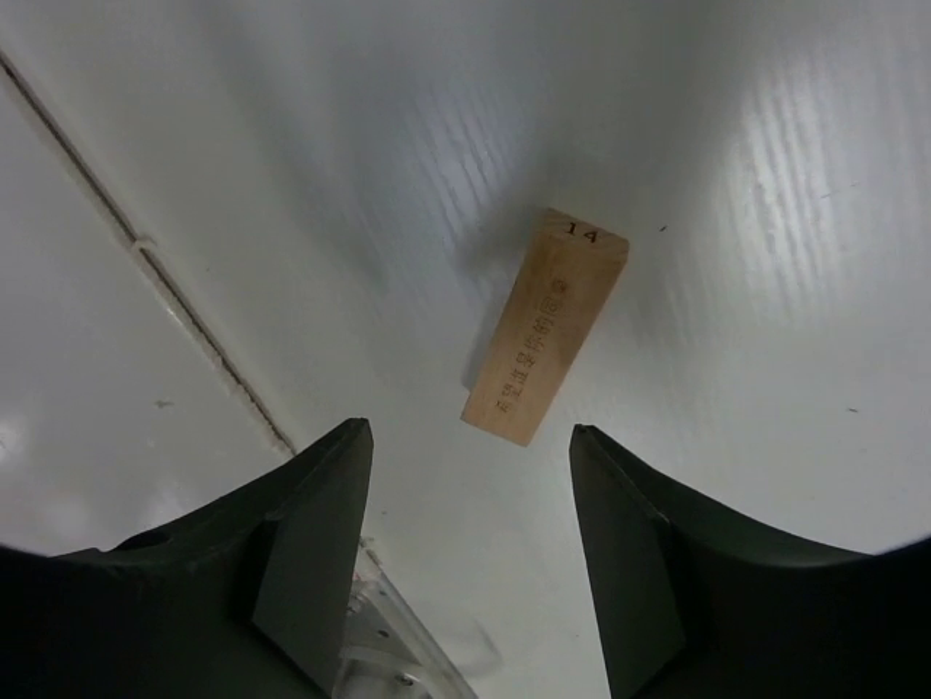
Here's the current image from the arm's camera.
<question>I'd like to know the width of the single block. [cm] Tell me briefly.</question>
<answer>Looks like 2.4 centimeters.</answer>
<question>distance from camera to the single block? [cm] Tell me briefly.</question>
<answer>The single block sits about 16.2 centimeters away.</answer>
